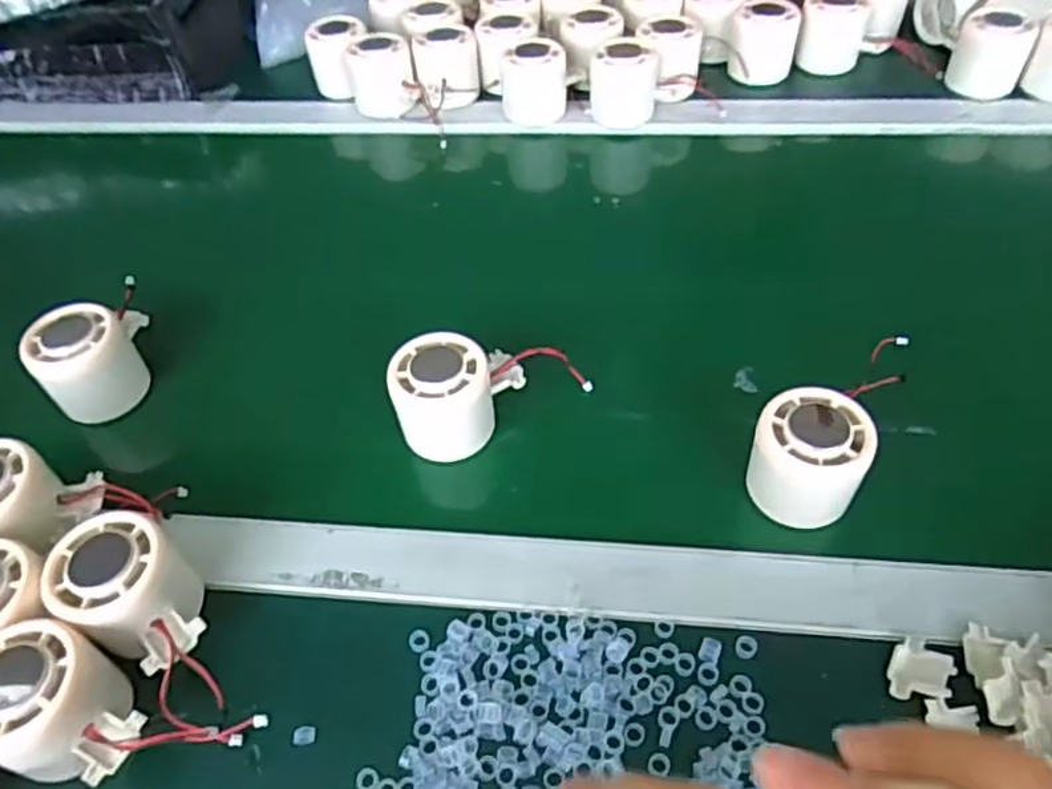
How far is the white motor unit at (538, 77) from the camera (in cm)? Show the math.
Edges: (534, 37), (534, 127)
Real span ≈ 7.7 cm
Span in the image = 127 - 37 = 90 px
Focal length ≈ 780 px
Depth = focal length × real span / span in the image = 780 × 7.7 / 90 = 66.7 cm
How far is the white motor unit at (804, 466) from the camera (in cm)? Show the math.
Edges: (811, 386), (811, 529)
Real span ≈ 7.5 cm
Span in the image = 529 - 386 = 143 px
Depth = focal length × real span / span in the image = 780 × 7.5 / 143 = 40.9 cm
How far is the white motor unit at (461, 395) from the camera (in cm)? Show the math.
Edges: (385, 382), (525, 382)
Real span ≈ 8.0 cm
Span in the image = 525 - 385 = 140 px
Depth = focal length × real span / span in the image = 780 × 8.0 / 140 = 44.6 cm
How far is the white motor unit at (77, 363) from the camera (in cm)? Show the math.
Edges: (20, 363), (146, 363)
Real span ≈ 7.8 cm
Span in the image = 146 - 20 = 126 px
Depth = focal length × real span / span in the image = 780 × 7.8 / 126 = 48.3 cm
